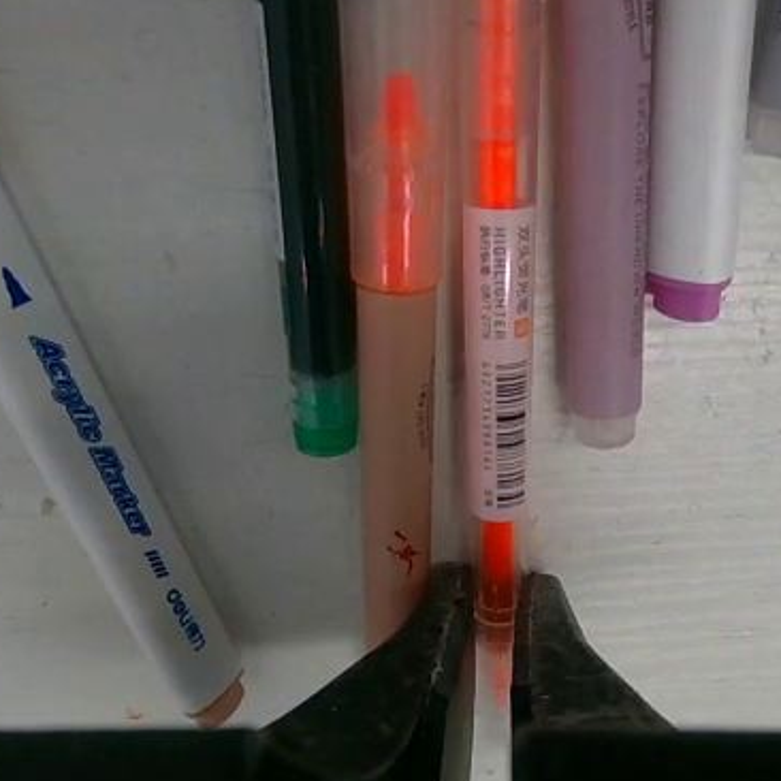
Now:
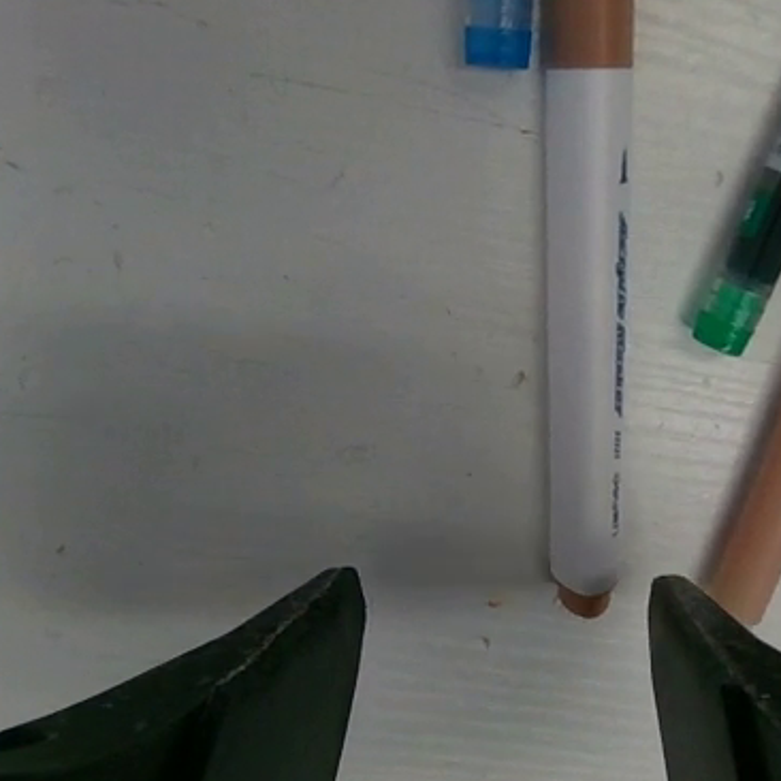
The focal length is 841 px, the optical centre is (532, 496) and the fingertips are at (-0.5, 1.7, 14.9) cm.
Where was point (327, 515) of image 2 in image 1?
out of view
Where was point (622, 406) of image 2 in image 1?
[145, 525]
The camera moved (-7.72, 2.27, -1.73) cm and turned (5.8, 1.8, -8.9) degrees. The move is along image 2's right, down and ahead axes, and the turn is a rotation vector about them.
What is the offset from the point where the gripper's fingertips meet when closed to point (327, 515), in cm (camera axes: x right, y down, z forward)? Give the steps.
Same point in image 1: out of view, so can't triangulate
Estimated depth: about 15.2 cm
Right of the camera = (x - centre x) * depth / focal length = (327 - 532) * 15.2 / 841 = -3.7 cm
Down from the camera = (y - centre y) * depth / focal length = (515 - 496) * 15.2 / 841 = 0.3 cm
From the fingertips = (right, down, depth) - fingertips = (-3.7, 0.3, 15.2) - (-0.5, 1.7, 14.9) = (-3.2, -1.4, 0.3) cm
Between the fingers? maybe
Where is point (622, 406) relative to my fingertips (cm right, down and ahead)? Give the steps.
Same point in image 1: (145, 525)
Lens distortion: small
With the camera's turn undone = (145, 525) rotated by (-5.8, -1.8, 8.9) degrees = (104, 548)
Disparity in x = 104 - 622 = -518 px
Pixels from centre = 104 - 532 = -428 px
Depth = (focal length * move right - pixels from centre * move ahead) / disparity = (841 * (-7.72) - (-428) * (-1.73)) / (-518) = (-6492.52 - 740.44) / (-518) = -7232.96 / (-518) = 14.0 cm
Right of the camera = (x - centre x) * depth / focal length = (622 - 532) * 14.0 / 841 = 1.5 cm
Down from the camera = (y - centre y) * depth / focal length = (406 - 496) * 14.0 / 841 = -1.5 cm
From the fingertips = (right, down, depth) - fingertips = (1.5, -1.5, 14.0) - (-0.5, 1.7, 14.9) = (2.0, -3.2, -0.9) cm
Between the fingers? no
